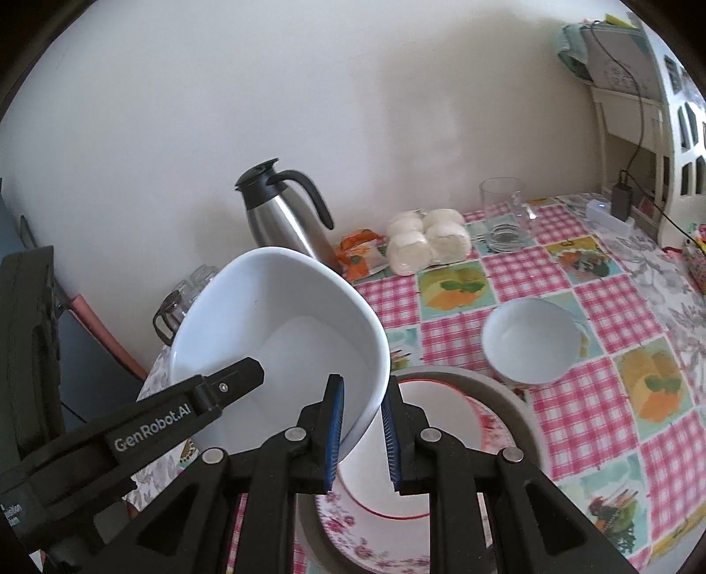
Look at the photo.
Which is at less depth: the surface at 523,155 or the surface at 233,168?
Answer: That would be the surface at 523,155.
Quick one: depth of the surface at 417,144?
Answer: Somewhere near 49.4cm.
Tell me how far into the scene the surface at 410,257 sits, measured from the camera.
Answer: 44.2cm.
